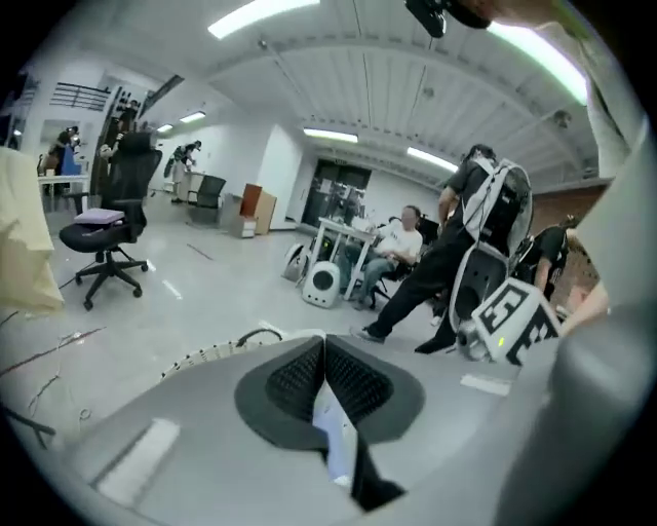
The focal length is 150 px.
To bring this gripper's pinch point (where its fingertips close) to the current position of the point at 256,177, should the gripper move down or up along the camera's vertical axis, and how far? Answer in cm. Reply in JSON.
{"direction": "up", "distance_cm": 169.2}

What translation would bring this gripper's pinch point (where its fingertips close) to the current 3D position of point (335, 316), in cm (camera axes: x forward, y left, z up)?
(122.4, -9.6, -47.4)

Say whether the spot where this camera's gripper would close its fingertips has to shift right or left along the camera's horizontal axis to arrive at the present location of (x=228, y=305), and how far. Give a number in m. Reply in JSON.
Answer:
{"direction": "left", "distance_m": 0.717}

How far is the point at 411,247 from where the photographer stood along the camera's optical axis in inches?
63.71

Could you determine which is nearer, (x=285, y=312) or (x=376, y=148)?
(x=285, y=312)

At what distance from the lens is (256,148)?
263.6 centimetres

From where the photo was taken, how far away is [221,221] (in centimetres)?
263.7

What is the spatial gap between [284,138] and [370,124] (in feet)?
6.092

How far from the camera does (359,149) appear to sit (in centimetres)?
340.1

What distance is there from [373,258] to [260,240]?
2108 mm

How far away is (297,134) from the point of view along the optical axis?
126.15 inches

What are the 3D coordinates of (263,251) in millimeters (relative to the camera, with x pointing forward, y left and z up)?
(2353, 954, 114)

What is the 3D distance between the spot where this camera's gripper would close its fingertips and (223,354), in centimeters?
41.1

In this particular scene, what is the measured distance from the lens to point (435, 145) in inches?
87.46

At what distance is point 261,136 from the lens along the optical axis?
2.556m

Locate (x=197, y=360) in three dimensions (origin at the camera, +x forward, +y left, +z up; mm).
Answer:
(274, 309, -250)

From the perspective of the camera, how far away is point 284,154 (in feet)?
10.375

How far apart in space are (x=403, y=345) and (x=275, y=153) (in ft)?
12.819

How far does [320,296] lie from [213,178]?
2729mm

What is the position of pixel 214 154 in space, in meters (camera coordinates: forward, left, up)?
(2.928, 2.720, 2.584)

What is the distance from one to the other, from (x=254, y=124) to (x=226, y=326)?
12.533 ft

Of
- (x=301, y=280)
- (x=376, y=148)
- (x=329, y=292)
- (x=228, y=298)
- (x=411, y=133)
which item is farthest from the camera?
(x=376, y=148)

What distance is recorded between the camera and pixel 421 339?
1.312 m

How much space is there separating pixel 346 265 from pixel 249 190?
249.4 cm

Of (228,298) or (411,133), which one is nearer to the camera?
(228,298)

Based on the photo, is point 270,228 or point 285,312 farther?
point 270,228

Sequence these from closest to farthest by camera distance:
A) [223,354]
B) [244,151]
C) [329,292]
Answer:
[223,354] → [329,292] → [244,151]
